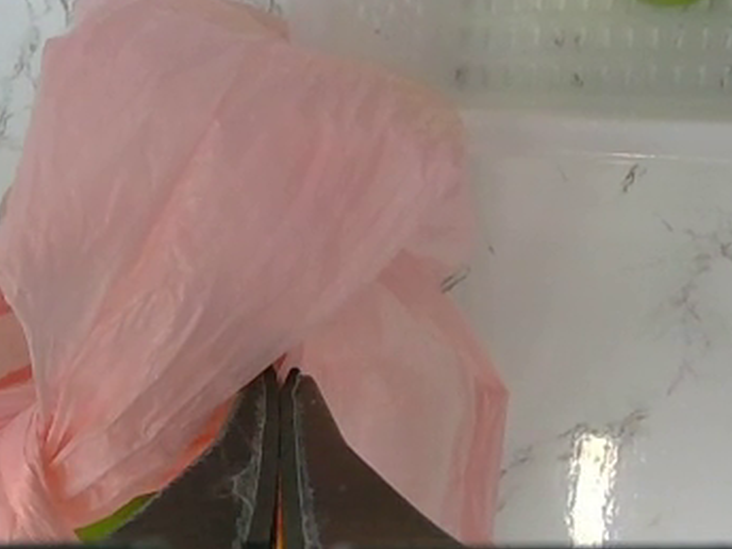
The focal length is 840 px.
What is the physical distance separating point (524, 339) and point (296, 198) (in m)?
0.23

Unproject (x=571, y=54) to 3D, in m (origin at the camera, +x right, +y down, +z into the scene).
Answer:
(0.086, -0.093, 0.360)

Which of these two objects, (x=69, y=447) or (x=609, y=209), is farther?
(x=609, y=209)

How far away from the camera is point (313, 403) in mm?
128

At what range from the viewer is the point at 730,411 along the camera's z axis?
1.126 feet

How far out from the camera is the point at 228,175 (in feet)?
0.48

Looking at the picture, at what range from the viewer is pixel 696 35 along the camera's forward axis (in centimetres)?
35.1

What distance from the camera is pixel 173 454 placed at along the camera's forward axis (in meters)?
0.14

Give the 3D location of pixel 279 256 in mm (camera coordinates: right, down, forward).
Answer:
(-15, -3, 144)

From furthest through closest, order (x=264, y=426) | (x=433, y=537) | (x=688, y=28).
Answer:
(x=688, y=28), (x=264, y=426), (x=433, y=537)

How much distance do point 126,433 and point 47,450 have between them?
0.01m

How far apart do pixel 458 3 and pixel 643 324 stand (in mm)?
158

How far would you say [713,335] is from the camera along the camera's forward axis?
346 millimetres

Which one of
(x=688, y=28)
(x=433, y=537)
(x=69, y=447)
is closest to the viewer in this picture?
(x=433, y=537)

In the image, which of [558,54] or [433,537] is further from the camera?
[558,54]

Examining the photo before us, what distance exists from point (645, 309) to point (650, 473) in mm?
66

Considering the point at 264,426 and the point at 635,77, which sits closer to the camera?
the point at 264,426

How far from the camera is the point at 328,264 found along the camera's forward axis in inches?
5.78

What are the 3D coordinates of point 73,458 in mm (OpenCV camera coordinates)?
(-50, 32, 138)

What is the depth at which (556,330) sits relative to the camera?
1.167 feet

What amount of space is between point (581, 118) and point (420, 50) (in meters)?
0.12

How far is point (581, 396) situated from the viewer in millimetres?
353

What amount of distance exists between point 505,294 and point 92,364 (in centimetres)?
24.3
